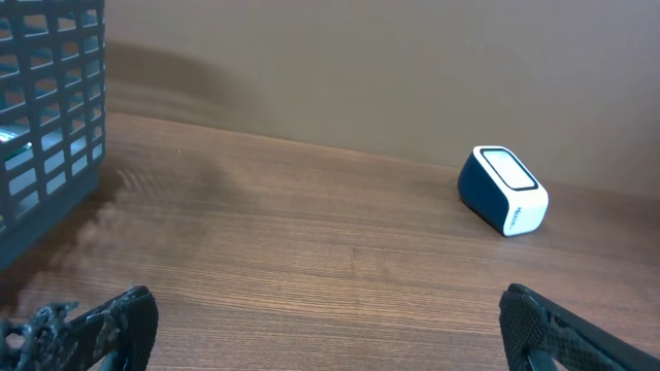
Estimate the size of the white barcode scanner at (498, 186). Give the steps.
Real span ≈ 13.4 cm
Edges: (466, 160), (541, 221)
Span in the image = √((541 - 466)² + (221 - 160)²) = 97 px
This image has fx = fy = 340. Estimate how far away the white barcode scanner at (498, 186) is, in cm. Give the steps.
Depth = focal length × real span / span in the image = 340 × 13.4 / 97 = 47.0 cm
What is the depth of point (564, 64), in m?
0.565
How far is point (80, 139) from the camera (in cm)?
34.1
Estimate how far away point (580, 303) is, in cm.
37.8
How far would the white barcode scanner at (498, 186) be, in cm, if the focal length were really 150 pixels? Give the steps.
Depth = focal length × real span / span in the image = 150 × 13.4 / 97 = 20.7 cm
